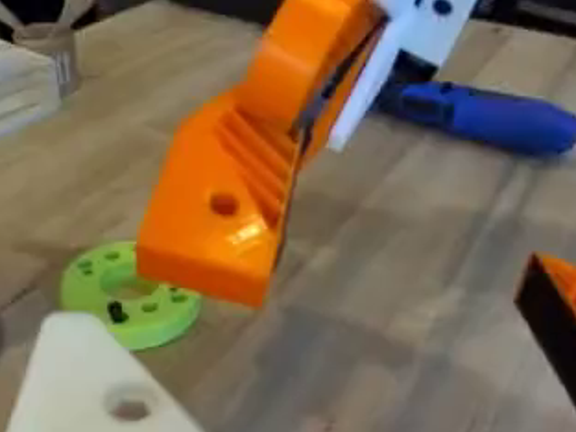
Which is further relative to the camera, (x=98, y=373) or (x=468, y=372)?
(x=468, y=372)

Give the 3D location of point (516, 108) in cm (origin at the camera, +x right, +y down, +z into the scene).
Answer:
(19.7, -9.4, 61.9)

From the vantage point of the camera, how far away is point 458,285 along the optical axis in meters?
0.473

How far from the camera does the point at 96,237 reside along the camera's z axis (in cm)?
48.0

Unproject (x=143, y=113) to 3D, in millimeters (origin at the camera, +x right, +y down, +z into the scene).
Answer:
(-143, -101, 653)

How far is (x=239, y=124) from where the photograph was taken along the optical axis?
0.207m

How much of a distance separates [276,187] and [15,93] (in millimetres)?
501

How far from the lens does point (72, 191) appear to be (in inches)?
20.85

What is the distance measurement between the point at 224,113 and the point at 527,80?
65.3cm

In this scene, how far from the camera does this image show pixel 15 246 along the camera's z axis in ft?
1.520

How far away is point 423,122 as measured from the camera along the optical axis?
0.662 m

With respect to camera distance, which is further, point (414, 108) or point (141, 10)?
point (141, 10)

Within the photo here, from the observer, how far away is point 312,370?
1.293ft

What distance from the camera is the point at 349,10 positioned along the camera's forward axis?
20.5cm

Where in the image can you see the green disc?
[132, 290]

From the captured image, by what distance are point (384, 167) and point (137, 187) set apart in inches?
8.45

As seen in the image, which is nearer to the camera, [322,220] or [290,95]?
[290,95]

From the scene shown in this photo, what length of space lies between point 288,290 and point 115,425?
0.357 metres
